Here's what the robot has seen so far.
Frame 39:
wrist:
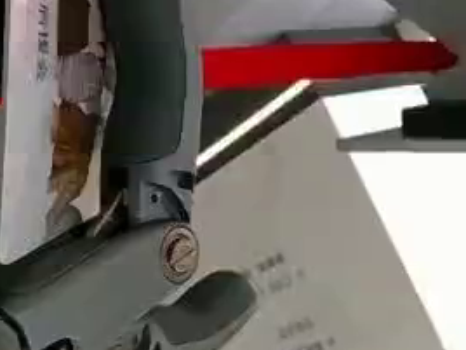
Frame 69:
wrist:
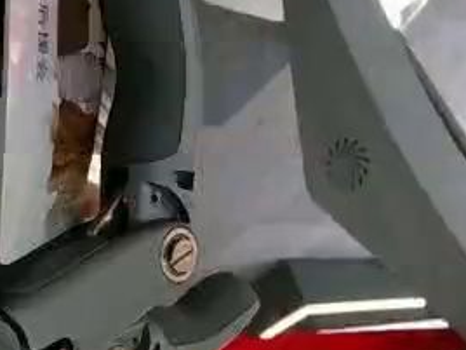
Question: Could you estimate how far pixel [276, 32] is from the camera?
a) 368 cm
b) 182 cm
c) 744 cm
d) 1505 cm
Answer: b

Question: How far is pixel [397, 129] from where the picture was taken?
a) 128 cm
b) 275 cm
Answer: a

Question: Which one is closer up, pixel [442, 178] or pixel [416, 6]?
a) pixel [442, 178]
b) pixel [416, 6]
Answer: a

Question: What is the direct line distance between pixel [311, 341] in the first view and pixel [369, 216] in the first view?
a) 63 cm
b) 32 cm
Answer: a

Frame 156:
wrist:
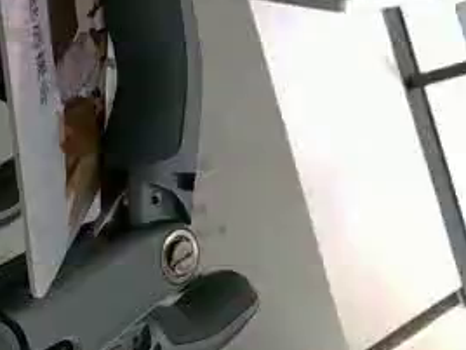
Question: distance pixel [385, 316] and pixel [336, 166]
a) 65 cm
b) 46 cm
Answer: a

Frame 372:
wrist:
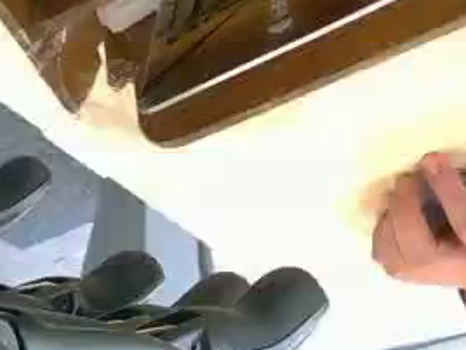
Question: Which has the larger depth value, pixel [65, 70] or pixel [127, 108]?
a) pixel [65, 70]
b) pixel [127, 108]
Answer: b

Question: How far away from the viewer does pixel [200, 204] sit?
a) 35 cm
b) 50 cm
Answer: b

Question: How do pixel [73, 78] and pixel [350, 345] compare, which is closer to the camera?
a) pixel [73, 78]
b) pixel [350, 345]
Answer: a

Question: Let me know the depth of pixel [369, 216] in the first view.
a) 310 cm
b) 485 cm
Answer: a

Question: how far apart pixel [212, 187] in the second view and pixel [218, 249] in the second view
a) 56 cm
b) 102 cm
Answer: a

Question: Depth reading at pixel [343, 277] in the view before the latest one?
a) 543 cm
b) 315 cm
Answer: b

